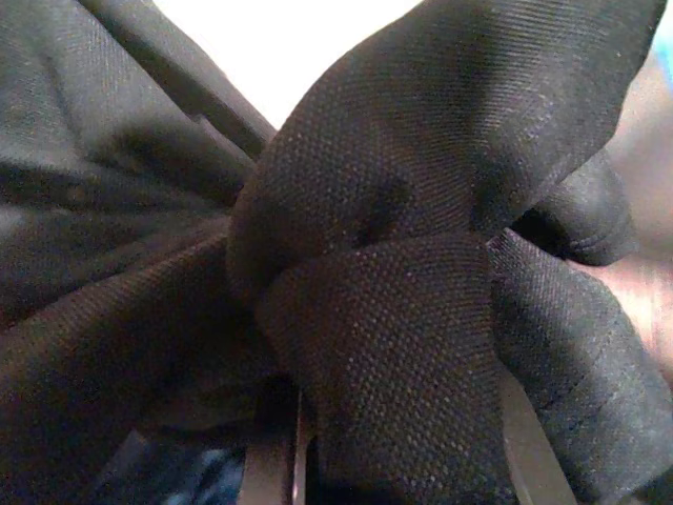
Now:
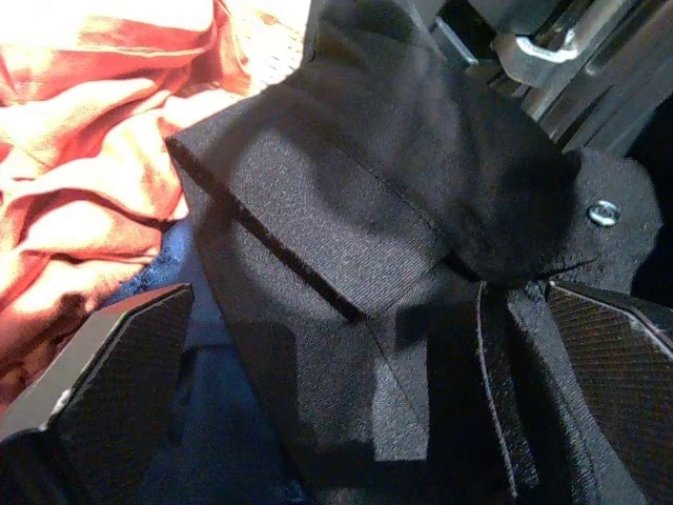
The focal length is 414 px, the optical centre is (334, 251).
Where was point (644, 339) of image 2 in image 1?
on the gripper
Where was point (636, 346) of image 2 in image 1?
on the gripper
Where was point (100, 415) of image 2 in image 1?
on the gripper
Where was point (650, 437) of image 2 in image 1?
on the gripper
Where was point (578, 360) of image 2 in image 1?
on the gripper
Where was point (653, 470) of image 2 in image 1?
on the gripper
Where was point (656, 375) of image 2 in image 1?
on the gripper
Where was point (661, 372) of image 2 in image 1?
on the gripper
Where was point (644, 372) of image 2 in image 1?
on the gripper
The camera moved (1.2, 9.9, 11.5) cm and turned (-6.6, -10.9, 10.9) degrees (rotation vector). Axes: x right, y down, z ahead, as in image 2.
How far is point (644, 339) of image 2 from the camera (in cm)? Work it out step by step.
Same point in image 1: it moves with the camera, so can't triangulate
Depth by eye: about 6.8 cm
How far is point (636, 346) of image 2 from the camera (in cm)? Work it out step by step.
Same point in image 1: it moves with the camera, so can't triangulate
Depth by eye: about 7.0 cm
